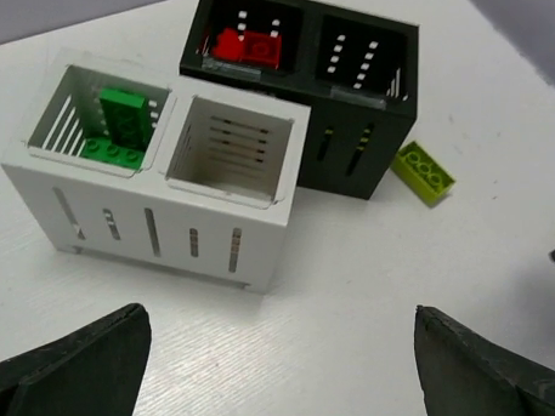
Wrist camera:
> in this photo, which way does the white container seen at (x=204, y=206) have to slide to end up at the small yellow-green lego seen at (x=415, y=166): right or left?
right
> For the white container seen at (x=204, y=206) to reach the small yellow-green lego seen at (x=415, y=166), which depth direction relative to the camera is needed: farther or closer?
farther
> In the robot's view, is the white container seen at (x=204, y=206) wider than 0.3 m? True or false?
false
